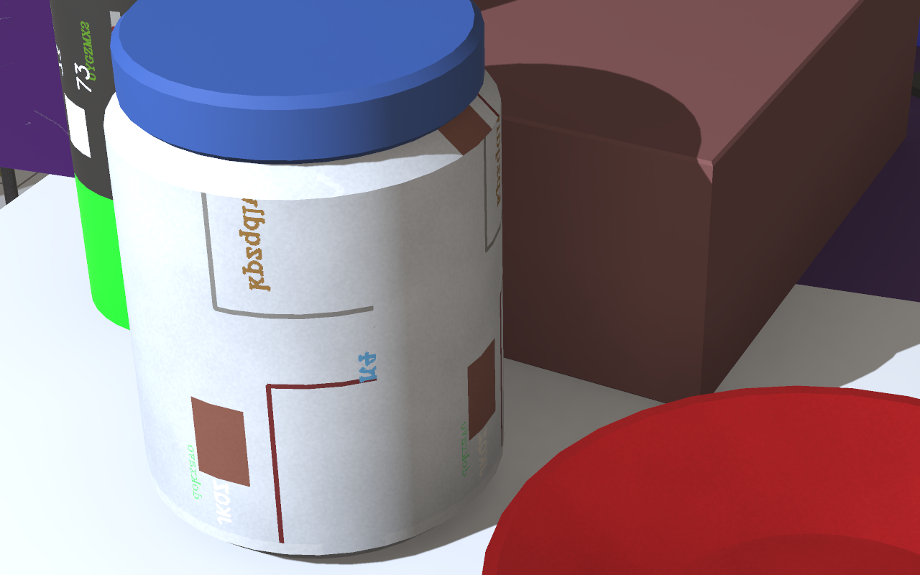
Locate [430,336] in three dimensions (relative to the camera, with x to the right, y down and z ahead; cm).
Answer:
(-0.6, 1.0, 40.5)

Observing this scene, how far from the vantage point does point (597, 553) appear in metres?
0.41

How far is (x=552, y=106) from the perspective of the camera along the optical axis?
466 millimetres

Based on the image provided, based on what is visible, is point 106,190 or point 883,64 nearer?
point 106,190

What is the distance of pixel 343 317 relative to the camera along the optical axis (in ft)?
1.29

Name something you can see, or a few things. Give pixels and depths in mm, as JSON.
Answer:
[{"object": "box", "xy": [681, 170], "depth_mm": 444}]

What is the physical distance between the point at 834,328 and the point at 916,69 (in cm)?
16.9

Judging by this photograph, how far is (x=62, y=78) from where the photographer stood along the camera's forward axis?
1.614 feet

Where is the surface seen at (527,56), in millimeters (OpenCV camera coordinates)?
(17, -59, 491)

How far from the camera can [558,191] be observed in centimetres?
46.4

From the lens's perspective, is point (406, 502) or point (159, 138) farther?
point (406, 502)

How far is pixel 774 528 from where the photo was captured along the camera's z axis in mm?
430

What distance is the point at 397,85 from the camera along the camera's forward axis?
0.38 metres

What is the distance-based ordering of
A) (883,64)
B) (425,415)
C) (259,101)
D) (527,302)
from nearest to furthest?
(259,101), (425,415), (527,302), (883,64)

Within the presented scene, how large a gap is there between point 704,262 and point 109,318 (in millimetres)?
167

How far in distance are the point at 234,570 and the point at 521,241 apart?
0.364ft

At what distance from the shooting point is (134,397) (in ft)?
1.60

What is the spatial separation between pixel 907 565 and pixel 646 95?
0.428 feet
